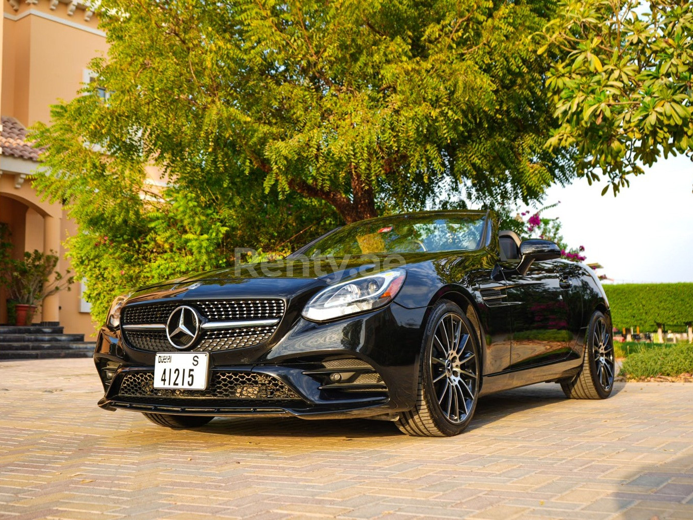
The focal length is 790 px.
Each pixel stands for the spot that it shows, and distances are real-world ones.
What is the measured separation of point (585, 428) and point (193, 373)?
8.23 feet

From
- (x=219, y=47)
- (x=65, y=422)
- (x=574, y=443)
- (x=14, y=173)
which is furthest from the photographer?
(x=14, y=173)

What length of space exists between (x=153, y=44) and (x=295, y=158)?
7.28 ft

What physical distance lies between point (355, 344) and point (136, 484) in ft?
4.32

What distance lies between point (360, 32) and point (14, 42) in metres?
15.4

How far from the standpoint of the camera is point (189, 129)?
29.6ft

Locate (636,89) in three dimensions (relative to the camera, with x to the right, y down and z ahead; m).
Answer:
(3.20, -1.89, 8.90)

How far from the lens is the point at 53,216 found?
63.5 ft

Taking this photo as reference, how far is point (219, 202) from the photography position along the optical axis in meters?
10.3

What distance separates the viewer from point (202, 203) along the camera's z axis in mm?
10235

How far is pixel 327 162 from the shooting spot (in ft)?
28.8

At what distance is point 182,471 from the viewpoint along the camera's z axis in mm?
3793

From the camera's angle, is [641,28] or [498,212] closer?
[641,28]

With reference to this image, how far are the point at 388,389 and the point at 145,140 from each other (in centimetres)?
650

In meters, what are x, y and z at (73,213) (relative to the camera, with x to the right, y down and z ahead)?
(-3.51, -0.60, 10.10)

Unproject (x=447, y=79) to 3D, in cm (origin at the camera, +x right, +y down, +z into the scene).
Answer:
(107, -192, 849)

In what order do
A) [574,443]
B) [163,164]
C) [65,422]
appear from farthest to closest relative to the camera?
[163,164]
[65,422]
[574,443]

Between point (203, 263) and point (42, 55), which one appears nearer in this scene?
point (203, 263)

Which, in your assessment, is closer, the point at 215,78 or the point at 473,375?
the point at 473,375

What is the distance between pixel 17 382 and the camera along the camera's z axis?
1010cm

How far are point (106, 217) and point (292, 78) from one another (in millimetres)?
3006

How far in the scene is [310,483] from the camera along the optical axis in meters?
3.44

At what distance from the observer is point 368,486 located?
335 cm
